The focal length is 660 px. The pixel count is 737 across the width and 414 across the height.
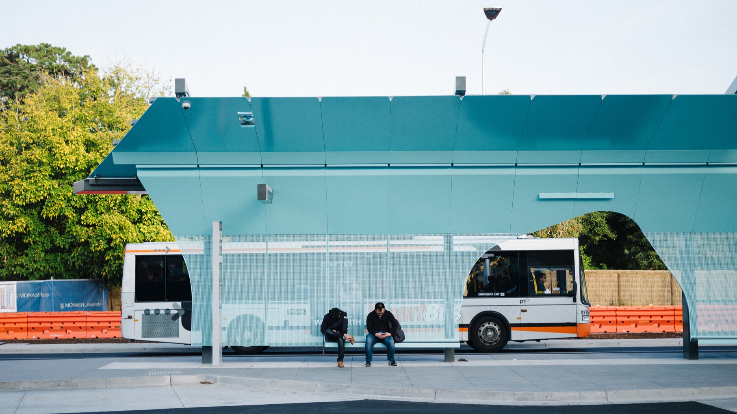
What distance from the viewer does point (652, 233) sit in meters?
13.3

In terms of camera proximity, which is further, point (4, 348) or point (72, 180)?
point (72, 180)

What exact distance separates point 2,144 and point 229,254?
18044 millimetres

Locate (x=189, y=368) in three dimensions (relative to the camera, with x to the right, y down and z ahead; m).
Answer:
(-3.43, 3.10, 12.69)

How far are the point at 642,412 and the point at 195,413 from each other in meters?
6.10

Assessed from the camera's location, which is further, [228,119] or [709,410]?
[228,119]

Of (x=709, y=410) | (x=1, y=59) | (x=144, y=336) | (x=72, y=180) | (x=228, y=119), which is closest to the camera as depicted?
(x=709, y=410)

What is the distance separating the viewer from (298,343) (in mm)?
13058

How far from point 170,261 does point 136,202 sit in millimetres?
9871

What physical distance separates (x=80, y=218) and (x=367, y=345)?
16995 mm

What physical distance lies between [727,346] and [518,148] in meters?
11.1

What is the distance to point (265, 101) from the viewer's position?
1191 centimetres

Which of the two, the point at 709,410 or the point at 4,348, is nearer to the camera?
the point at 709,410

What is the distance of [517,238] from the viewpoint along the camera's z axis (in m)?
17.3

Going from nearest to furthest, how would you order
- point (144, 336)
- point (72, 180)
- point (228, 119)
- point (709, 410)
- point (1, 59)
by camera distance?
point (709, 410)
point (228, 119)
point (144, 336)
point (72, 180)
point (1, 59)

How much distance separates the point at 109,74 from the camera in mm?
30078

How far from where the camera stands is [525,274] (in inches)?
665

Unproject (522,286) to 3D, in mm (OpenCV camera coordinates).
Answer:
(3889, 2019, 16834)

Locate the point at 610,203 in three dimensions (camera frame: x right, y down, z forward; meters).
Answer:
(4.72, -0.08, 13.03)

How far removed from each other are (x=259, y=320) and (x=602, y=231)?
27204mm

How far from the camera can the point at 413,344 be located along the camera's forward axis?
13.2 m

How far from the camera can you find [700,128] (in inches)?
495

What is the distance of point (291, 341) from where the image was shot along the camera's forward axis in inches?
517
